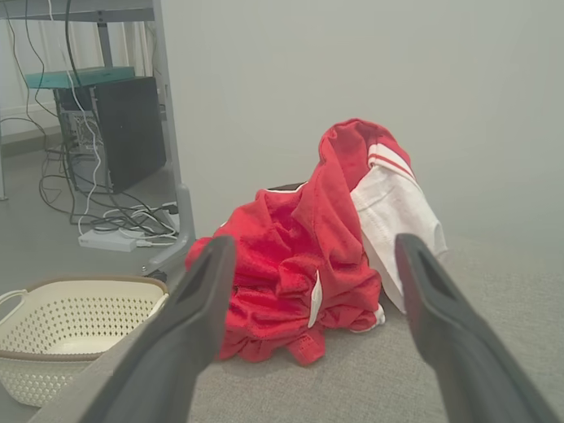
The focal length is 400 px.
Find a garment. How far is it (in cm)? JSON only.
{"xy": [308, 282], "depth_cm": 29.6}
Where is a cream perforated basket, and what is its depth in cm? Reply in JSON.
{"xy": [73, 315], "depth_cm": 85.4}
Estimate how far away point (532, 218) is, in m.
0.75
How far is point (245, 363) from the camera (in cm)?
30.4
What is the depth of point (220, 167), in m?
1.03
